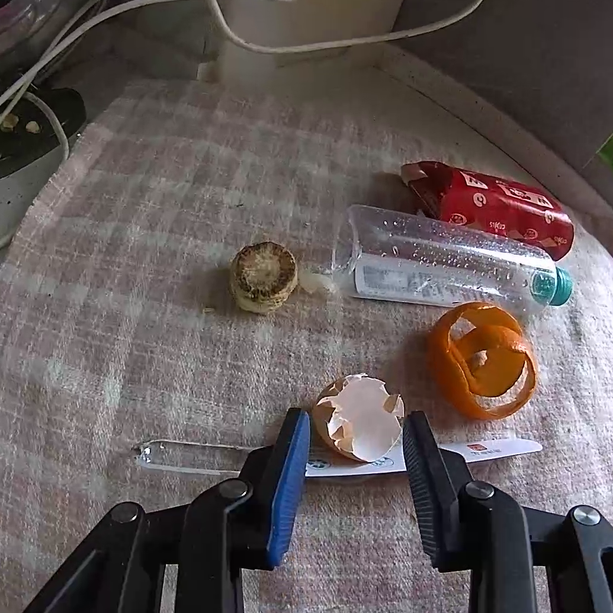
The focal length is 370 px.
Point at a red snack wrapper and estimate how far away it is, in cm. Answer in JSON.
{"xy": [458, 196], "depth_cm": 23.1}
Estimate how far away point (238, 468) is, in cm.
16.0
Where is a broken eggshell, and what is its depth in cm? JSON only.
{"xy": [356, 415], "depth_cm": 16.8}
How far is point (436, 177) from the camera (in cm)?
25.2
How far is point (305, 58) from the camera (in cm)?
33.2
